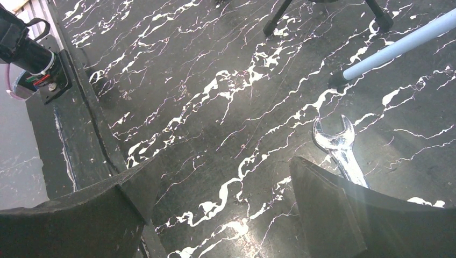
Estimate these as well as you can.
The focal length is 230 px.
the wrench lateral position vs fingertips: right by 5.1 inches
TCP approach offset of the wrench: 3.2 inches
